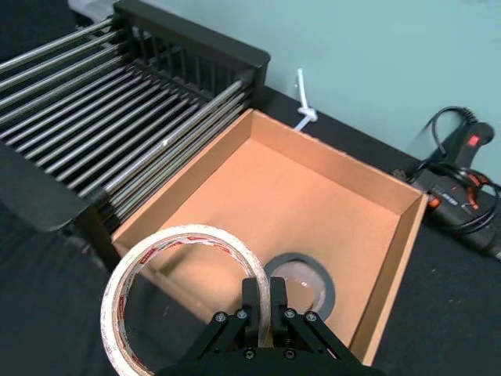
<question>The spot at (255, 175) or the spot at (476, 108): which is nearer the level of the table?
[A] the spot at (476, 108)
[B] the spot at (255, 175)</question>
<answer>[B]</answer>
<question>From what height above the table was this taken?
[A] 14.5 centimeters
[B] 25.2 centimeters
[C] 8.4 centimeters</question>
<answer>[B]</answer>
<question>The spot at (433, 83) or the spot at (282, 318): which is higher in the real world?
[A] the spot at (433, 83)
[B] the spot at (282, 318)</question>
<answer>[B]</answer>
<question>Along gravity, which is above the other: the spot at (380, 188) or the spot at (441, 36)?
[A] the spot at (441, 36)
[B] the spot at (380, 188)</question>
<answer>[A]</answer>
